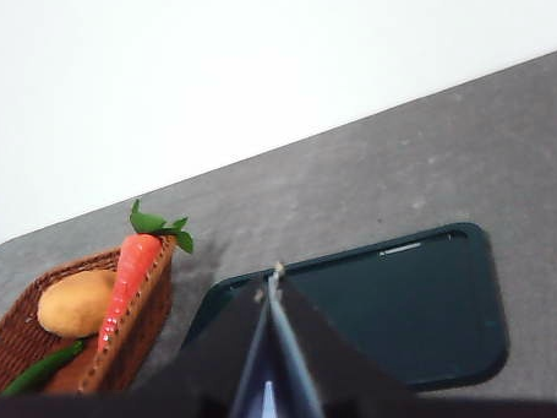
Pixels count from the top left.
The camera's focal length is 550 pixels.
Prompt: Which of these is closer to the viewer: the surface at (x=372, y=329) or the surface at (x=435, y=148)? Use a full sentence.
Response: In this photo, of the surface at (x=372, y=329) and the surface at (x=435, y=148), the one closer to the camera is the surface at (x=372, y=329).

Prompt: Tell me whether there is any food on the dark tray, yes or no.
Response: No, no food can be seen on the dark tray.

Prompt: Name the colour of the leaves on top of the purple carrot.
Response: Green, but the carrot is orange-red.

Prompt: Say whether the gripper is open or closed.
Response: It looks closed.

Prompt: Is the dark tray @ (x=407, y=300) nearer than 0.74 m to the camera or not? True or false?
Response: true

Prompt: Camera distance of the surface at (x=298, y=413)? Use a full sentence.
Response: Seen from the camera, the surface at (x=298, y=413) lies at a depth of 0.094 m.

